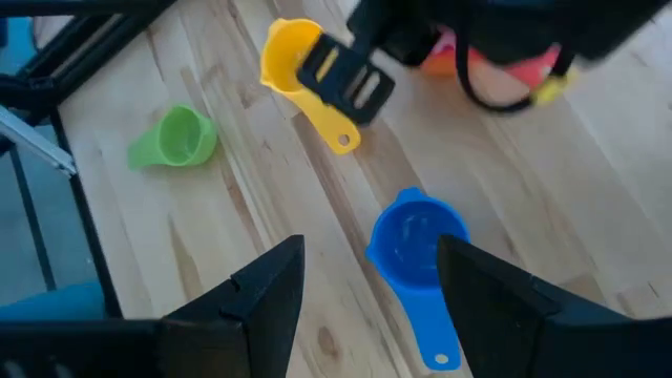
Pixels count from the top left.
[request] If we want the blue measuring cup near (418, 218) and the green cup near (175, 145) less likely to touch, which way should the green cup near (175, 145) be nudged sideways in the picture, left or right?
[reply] left
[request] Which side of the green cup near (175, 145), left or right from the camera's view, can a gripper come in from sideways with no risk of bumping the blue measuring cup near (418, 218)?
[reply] left
